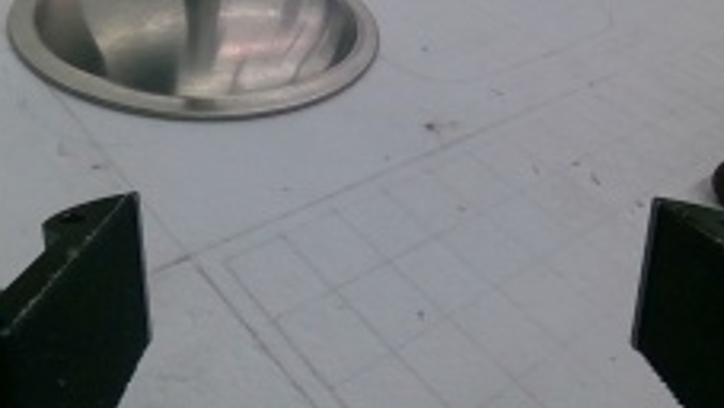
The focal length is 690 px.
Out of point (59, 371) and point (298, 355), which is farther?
point (298, 355)

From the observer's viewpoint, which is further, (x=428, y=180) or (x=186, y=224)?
(x=428, y=180)

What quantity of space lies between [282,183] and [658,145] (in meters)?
0.148

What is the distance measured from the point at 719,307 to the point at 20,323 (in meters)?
0.080

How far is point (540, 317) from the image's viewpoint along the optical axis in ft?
0.630

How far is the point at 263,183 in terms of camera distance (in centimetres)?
21.6

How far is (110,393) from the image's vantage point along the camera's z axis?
0.087 meters

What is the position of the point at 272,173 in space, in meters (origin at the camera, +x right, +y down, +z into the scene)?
(-0.029, -0.010, 0.221)

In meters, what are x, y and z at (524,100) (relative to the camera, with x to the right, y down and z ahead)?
(0.064, -0.041, 0.279)

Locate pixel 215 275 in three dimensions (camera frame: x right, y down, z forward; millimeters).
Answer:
(-40, 19, 185)

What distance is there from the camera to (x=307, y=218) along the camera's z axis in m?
0.208

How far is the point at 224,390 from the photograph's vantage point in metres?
0.159

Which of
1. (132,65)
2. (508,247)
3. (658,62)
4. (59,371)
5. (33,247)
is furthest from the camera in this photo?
(658,62)

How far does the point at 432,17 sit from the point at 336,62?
0.246 feet

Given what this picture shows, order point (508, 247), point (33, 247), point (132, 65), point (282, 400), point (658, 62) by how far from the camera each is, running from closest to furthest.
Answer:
point (282, 400) < point (33, 247) < point (508, 247) < point (132, 65) < point (658, 62)

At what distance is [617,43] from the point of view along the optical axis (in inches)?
13.12

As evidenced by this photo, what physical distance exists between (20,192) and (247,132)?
75 millimetres

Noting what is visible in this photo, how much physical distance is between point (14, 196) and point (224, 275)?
68 millimetres

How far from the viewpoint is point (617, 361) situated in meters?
0.184

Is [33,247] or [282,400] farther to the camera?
[33,247]

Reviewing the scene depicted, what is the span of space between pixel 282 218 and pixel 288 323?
0.040 meters

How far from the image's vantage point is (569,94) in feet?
0.948

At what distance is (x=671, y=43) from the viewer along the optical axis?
0.342 meters
